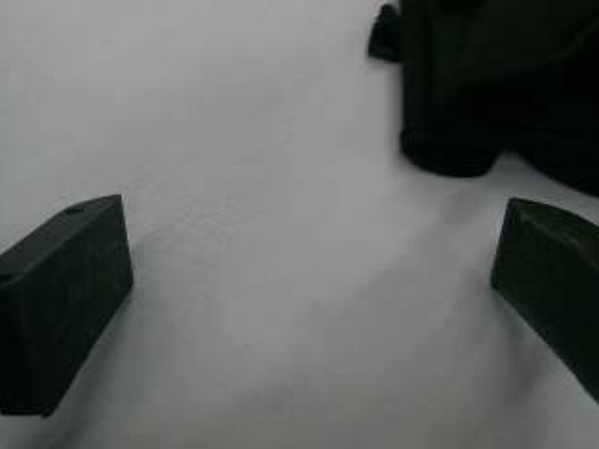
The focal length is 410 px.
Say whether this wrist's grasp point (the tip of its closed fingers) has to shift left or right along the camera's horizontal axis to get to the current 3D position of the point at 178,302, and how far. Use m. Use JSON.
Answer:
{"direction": "left", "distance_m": 0.035}

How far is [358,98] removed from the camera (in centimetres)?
12.5

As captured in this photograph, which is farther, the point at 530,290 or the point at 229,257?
the point at 229,257

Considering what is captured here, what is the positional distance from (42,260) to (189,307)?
0.040 m

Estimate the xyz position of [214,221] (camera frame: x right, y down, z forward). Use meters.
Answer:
(-0.022, -0.001, 0.106)

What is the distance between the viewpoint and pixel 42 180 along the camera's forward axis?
10.8cm

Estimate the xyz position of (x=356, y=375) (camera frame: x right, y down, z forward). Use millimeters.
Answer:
(13, 34, 93)

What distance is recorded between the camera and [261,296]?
0.098m

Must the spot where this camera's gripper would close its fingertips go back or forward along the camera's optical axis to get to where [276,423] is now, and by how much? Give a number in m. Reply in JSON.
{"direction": "back", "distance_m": 0.024}

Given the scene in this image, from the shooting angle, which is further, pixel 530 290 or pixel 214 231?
pixel 214 231

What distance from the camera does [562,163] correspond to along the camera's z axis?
0.111m

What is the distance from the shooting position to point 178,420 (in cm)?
8.6

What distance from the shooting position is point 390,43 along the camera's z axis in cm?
12.9

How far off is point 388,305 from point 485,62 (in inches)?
2.32

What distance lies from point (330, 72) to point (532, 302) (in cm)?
8.7

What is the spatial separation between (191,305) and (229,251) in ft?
0.053

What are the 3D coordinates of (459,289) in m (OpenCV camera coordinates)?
(0.040, 0.016, 0.102)

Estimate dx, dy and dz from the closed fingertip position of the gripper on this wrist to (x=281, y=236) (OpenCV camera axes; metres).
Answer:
(-0.011, 0.001, -0.007)

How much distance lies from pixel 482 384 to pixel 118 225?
0.290 ft

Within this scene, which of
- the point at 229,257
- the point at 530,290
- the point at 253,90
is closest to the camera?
the point at 530,290

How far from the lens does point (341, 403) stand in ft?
0.296

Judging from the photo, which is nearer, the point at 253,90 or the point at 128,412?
the point at 128,412

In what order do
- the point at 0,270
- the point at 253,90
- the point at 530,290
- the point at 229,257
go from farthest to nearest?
the point at 253,90 → the point at 229,257 → the point at 530,290 → the point at 0,270

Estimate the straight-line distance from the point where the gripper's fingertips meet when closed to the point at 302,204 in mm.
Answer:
10

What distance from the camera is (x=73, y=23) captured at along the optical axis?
0.428ft

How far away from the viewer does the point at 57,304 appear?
0.065m
